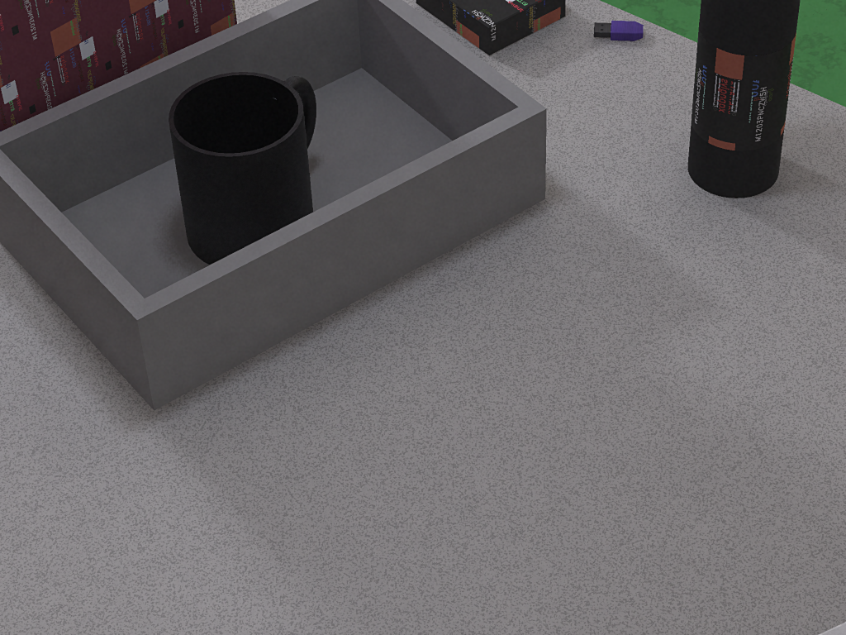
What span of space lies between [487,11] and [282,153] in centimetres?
26.9

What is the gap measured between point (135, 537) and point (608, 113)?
46.4 cm

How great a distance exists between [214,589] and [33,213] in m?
0.269

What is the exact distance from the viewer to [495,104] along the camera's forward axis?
125.6 centimetres

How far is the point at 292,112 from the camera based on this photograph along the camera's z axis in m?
1.228

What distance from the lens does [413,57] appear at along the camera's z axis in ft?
4.321

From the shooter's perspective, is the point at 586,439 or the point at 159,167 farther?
the point at 159,167

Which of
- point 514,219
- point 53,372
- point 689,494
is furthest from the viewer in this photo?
point 514,219

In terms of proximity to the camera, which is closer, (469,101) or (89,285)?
(89,285)

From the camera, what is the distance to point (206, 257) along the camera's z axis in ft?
4.073

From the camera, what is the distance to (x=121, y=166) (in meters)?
1.296

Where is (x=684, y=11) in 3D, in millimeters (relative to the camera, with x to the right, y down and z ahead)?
(345, -402, 2588)

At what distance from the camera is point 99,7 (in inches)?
49.31

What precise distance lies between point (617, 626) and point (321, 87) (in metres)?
0.496

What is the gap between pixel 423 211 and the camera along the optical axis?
3.978 feet

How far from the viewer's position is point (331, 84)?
1373 millimetres

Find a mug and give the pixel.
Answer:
(248, 181)

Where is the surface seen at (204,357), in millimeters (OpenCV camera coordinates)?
(-129, 24, 1162)
